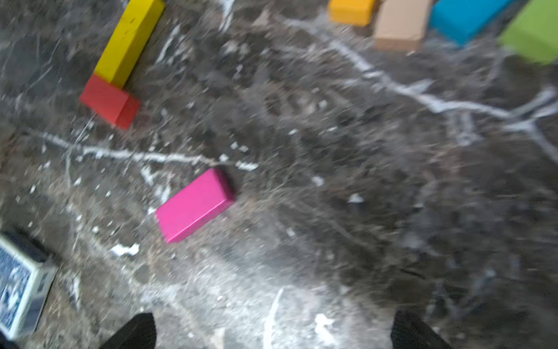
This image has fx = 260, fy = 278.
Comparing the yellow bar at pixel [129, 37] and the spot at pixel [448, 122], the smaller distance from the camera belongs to the spot at pixel [448, 122].
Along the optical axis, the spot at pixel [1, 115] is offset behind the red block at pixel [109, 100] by 2.9 inches.
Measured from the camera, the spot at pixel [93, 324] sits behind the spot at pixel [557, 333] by 3.3 inches.
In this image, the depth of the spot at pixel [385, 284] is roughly 6.5 inches.
